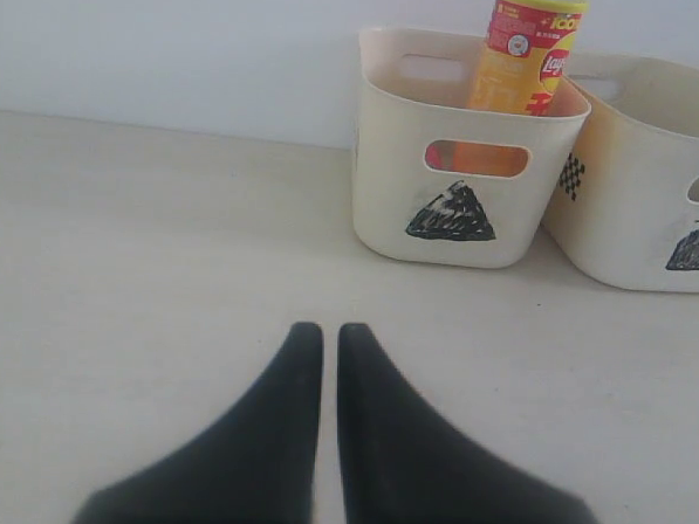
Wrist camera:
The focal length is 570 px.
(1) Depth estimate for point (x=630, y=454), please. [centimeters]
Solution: Roughly 35.8 centimeters.
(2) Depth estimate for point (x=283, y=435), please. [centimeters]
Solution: Roughly 7.3 centimeters.
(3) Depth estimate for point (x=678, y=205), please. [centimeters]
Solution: Roughly 43.0 centimeters.
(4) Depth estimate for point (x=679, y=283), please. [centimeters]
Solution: Roughly 48.7 centimeters.
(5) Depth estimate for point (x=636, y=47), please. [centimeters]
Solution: Roughly 60.8 centimeters.
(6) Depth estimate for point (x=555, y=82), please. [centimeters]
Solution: Roughly 44.8 centimeters.
